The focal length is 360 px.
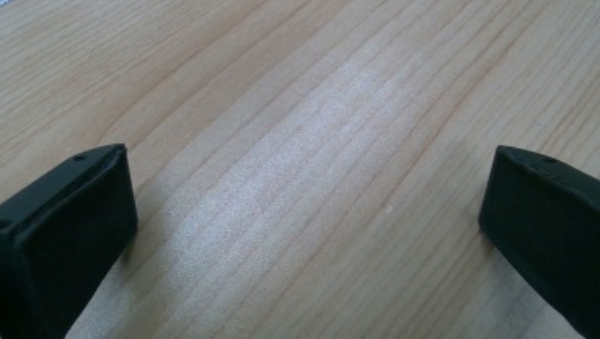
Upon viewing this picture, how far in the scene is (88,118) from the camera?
0.347 ft

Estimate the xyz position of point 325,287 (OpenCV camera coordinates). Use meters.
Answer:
(0.006, 0.031, 0.093)

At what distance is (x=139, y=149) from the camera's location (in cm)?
10.3

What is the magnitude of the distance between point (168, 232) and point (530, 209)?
3.39 inches

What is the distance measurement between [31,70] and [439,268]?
139mm

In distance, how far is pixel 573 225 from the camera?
0.216 ft

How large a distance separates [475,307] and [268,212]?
0.194 feet

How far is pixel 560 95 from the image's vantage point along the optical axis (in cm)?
11.9

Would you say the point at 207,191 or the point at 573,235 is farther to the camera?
the point at 207,191

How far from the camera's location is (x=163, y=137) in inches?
4.13

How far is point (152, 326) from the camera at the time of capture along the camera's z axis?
0.283 ft

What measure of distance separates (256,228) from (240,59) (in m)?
0.057

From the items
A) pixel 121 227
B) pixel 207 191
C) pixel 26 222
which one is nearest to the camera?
pixel 26 222

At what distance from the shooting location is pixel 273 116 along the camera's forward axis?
11.0 cm

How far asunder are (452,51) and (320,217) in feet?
0.247

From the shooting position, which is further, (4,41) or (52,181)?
(4,41)

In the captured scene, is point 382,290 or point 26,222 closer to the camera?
point 26,222

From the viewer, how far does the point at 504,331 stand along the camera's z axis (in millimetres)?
91

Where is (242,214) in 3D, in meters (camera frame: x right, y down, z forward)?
(-0.016, 0.012, 0.098)

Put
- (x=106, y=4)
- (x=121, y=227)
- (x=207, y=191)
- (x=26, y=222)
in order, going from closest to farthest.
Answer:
(x=26, y=222)
(x=121, y=227)
(x=207, y=191)
(x=106, y=4)

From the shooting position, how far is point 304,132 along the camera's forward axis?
0.108 meters

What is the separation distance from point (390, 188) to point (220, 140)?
52 mm

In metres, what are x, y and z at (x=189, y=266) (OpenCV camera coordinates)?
(-0.029, 0.025, 0.092)
